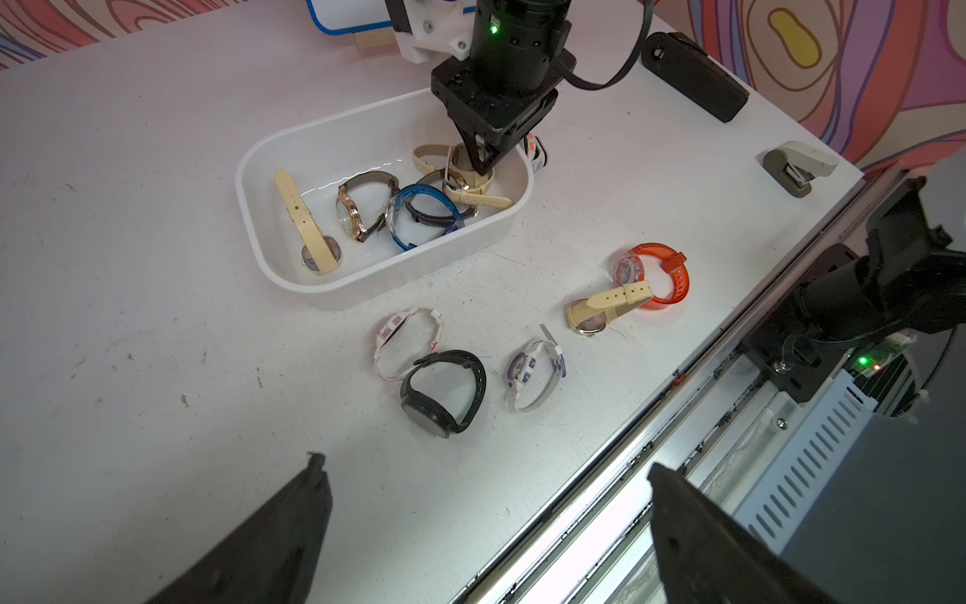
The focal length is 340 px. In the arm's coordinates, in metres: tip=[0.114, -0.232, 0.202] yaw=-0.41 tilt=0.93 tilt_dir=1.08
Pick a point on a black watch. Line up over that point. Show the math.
Black watch: pixel (444, 391)
Going straight down, the gripper lands at: (458, 479)
Offset right in the image ≈ -0.016 m
Offset up in the image ≈ 0.064 m
Image right, in the arm's axes = (cos(yaw), sin(yaw)) = (cos(-0.41), sin(-0.41)) = (0.917, -0.399)
Image up, in the arm's axes = (-sin(yaw), cos(yaw)) = (0.399, 0.917)
Move = offset right * image right + offset up * image up = -0.016 * (0.917, -0.399) + 0.064 * (0.399, 0.917) = (0.011, 0.065) m
Target = tip + move = (0.114, -0.232) + (0.011, 0.065) = (0.125, -0.167) m
Length of the move = sqrt(0.011^2 + 0.065^2) = 0.066 m
Lined up before the move (within 0.02 m)? 0.066 >= 0.02, so no
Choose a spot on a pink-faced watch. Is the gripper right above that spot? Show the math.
Pink-faced watch: pixel (406, 341)
Going straight down, the gripper lands at: (458, 479)
Offset right in the image ≈ -0.051 m
Offset up in the image ≈ 0.105 m
Image right, in the arm's axes = (cos(yaw), sin(yaw)) = (cos(-0.41), sin(-0.41)) = (0.917, -0.399)
Image up, in the arm's axes = (-sin(yaw), cos(yaw)) = (0.399, 0.917)
Move = offset right * image right + offset up * image up = -0.051 * (0.917, -0.399) + 0.105 * (0.399, 0.917) = (-0.005, 0.117) m
Target = tip + move = (0.114, -0.232) + (-0.005, 0.117) = (0.109, -0.115) m
Length of the move = sqrt((-0.005)^2 + 0.117^2) = 0.117 m
Lined up (within 0.02 m)? 0.117 >= 0.02, so no
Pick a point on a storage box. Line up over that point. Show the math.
Storage box: pixel (386, 278)
Going straight down, the gripper lands at: (458, 479)
Offset right in the image ≈ -0.067 m
Offset up in the image ≈ 0.142 m
Image right, in the arm's axes = (cos(yaw), sin(yaw)) = (cos(-0.41), sin(-0.41)) = (0.917, -0.399)
Image up, in the arm's axes = (-sin(yaw), cos(yaw)) = (0.399, 0.917)
Move = offset right * image right + offset up * image up = -0.067 * (0.917, -0.399) + 0.142 * (0.399, 0.917) = (-0.005, 0.157) m
Target = tip + move = (0.114, -0.232) + (-0.005, 0.157) = (0.109, -0.075) m
Length of the move = sqrt((-0.005)^2 + 0.157^2) = 0.157 m
Lined up before the move (within 0.02 m)? 0.157 >= 0.02, so no
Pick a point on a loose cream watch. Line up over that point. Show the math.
Loose cream watch: pixel (602, 308)
Going straight down, the gripper lands at: (458, 479)
Offset right in the image ≈ 0.114 m
Offset up in the image ≈ 0.121 m
Image right, in the arm's axes = (cos(yaw), sin(yaw)) = (cos(-0.41), sin(-0.41)) = (0.917, -0.399)
Image up, in the arm's axes = (-sin(yaw), cos(yaw)) = (0.399, 0.917)
Move = offset right * image right + offset up * image up = 0.114 * (0.917, -0.399) + 0.121 * (0.399, 0.917) = (0.153, 0.065) m
Target = tip + move = (0.114, -0.232) + (0.153, 0.065) = (0.267, -0.167) m
Length of the move = sqrt(0.153^2 + 0.065^2) = 0.166 m
Lined up before the move (within 0.02 m)? 0.166 >= 0.02, so no
